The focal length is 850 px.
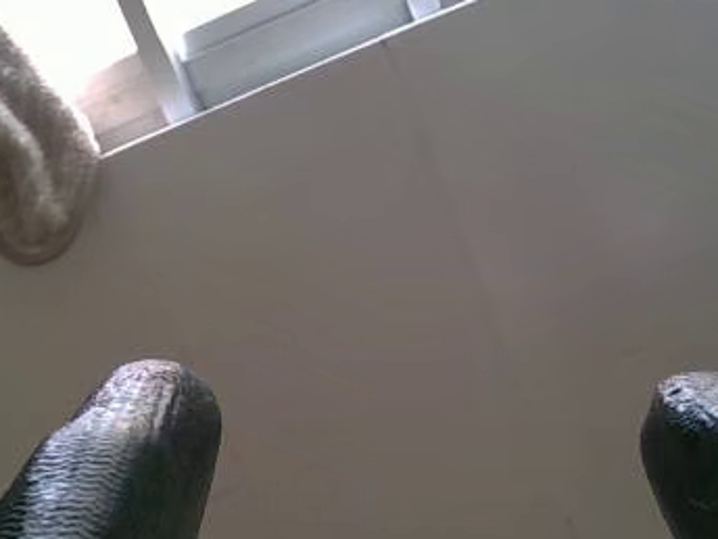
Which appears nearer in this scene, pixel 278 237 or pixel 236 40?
pixel 278 237

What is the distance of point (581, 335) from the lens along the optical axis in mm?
516

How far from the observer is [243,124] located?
498 millimetres

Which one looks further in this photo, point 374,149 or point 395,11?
point 395,11

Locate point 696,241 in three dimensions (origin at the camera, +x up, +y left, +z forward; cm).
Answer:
(1.6, -20.0, 49.9)

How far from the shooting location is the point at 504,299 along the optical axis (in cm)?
51.3

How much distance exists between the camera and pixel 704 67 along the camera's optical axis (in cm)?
47.4

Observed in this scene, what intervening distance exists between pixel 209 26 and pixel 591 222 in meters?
0.280

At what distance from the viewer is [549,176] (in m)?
0.493

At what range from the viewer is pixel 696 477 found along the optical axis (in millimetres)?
87

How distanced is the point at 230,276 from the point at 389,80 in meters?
0.150

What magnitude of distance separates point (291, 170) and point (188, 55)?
0.434ft

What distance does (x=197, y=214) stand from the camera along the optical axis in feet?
1.676

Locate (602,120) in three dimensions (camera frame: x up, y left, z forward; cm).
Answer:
(8.5, -13.8, 48.4)

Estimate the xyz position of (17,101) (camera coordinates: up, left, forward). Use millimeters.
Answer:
(98, 200, 508)

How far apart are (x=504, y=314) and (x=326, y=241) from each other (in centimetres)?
11.6

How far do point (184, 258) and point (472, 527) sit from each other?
0.836ft

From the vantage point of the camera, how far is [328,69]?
48.8 cm

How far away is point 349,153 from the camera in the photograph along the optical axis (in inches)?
19.60

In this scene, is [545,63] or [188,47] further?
[188,47]

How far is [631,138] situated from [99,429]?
17.76 inches
